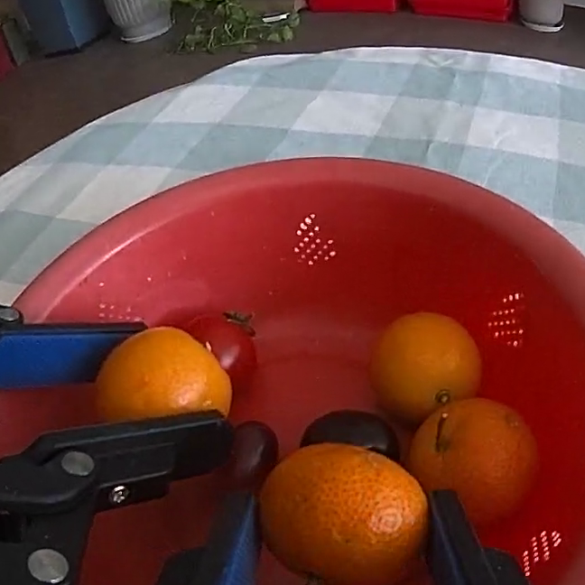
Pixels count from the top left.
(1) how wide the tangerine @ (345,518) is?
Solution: 34 mm
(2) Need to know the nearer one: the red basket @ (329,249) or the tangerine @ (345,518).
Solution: the tangerine
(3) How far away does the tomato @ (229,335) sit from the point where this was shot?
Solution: 189 mm
